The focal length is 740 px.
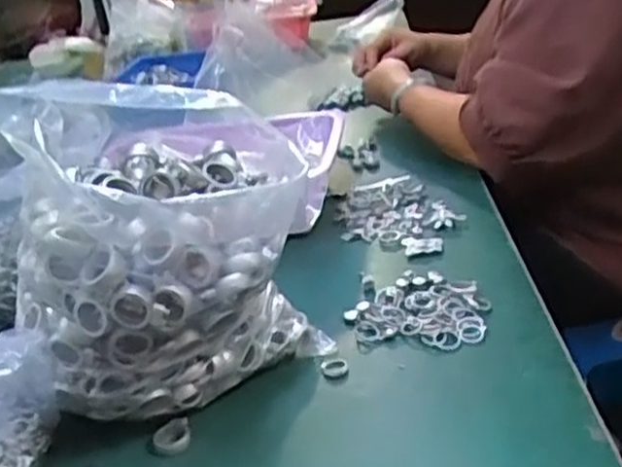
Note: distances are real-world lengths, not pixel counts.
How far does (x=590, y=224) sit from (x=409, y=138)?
28.1cm

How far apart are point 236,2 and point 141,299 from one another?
1.415 meters

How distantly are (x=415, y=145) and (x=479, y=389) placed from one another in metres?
0.535

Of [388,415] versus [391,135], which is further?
[391,135]

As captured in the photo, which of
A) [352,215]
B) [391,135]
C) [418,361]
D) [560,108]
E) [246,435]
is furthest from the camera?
[391,135]

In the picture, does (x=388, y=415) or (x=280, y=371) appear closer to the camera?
(x=388, y=415)

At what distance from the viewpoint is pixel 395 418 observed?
1.722 feet

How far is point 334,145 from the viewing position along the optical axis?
93.6 centimetres

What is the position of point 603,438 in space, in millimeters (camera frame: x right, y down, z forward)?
(188, 132, 473)

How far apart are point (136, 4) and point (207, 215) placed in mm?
1361

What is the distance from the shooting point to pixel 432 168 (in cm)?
91.6

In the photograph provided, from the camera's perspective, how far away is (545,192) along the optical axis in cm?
85.5

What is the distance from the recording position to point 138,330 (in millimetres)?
456

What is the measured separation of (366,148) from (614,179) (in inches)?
12.67

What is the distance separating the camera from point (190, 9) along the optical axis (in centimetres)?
173.7

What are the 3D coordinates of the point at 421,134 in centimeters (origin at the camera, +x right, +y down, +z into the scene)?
(15.6, -13.9, 103.6)

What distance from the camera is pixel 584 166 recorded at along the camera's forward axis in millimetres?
818

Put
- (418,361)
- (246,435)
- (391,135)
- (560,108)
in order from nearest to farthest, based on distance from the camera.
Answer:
(246,435) → (418,361) → (560,108) → (391,135)

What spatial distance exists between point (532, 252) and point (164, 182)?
0.587 meters

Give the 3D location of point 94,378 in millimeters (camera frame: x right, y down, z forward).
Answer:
(-142, 95, 485)

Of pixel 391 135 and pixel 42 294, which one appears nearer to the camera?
pixel 42 294

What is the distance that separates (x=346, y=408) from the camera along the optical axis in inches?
21.21

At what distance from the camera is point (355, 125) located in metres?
1.042
